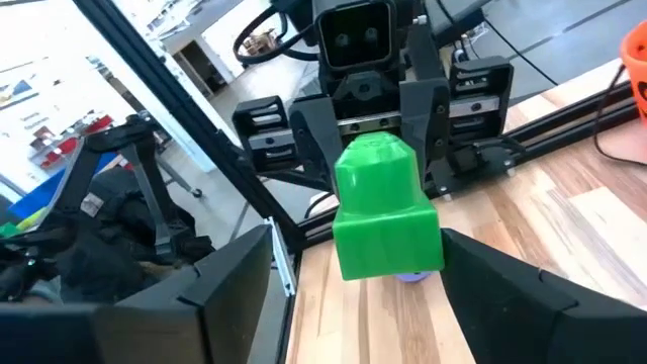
Next, the distance between the spot at pixel (517, 250) and the spot at pixel (490, 83).
Options: 30.5 centimetres | 20.6 centimetres
30.5 centimetres
Between the spot at pixel (583, 58) and the spot at pixel (513, 26), which is nearer the lens?
Options: the spot at pixel (513, 26) | the spot at pixel (583, 58)
the spot at pixel (583, 58)
how about the spot at pixel (517, 250), is it farther than 20 centimetres from the camera
Options: No | Yes
Yes
Which is closer: the spot at pixel (588, 102), the spot at pixel (387, 101)?
Options: the spot at pixel (588, 102) | the spot at pixel (387, 101)
the spot at pixel (387, 101)
distance from camera to the spot at pixel (490, 83)?
Options: 12.0 centimetres | 38.5 centimetres | 21.5 centimetres
21.5 centimetres
Using depth, how far is the spot at pixel (588, 102) from the spot at pixel (513, 26)?
Options: 67.2 centimetres | 146.3 centimetres | 318.7 centimetres | 694.1 centimetres
318.7 centimetres
Length of the straight line joining the spot at pixel (116, 208) and the spot at pixel (387, 101)?
Options: 151.2 centimetres | 69.4 centimetres
151.2 centimetres
Along the viewing direction, how far away is the spot at pixel (116, 208)?
Options: 235.3 centimetres | 140.3 centimetres
140.3 centimetres
